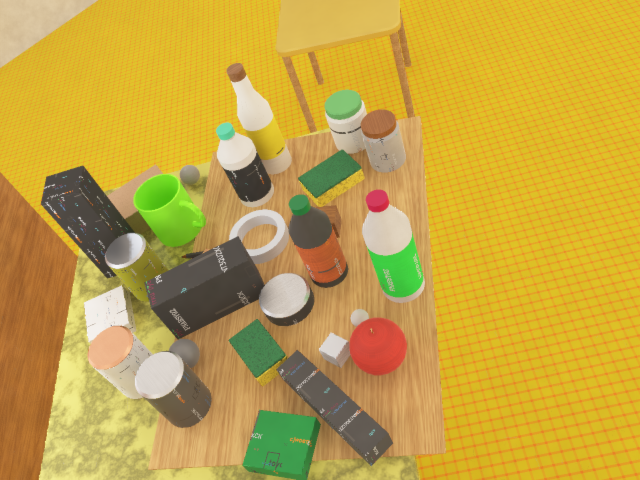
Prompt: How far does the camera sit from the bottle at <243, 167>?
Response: 1.165 metres

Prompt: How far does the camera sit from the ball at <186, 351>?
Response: 1.024 metres

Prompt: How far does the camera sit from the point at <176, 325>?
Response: 1.073 metres

